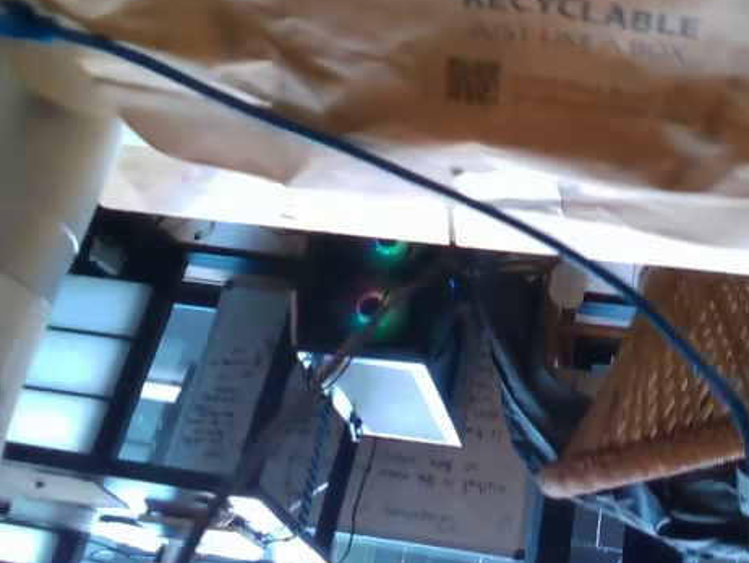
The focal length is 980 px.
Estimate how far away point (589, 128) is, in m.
0.427
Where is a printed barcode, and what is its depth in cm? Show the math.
Location: (472, 80)
Opposite edges: (447, 79), (499, 83)
Apparent span = sqrt((499 - 447)^2 + (83 - 79)^2) = 52 px
Actual span ≈ 2.3 cm
Distance from the camera = focal length * actual span / apparent span = 980 * 2.3 / 52 = 43.3 cm
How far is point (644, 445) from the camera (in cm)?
115.4
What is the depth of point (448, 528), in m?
2.251
